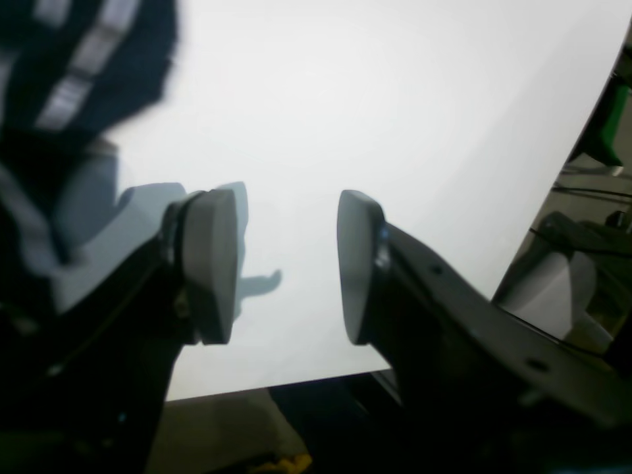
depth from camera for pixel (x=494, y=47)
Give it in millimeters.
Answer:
241 mm.
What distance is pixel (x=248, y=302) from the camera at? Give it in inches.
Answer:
The depth is 9.1 in.
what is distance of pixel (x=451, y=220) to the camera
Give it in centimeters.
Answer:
Maybe 29.8 cm.
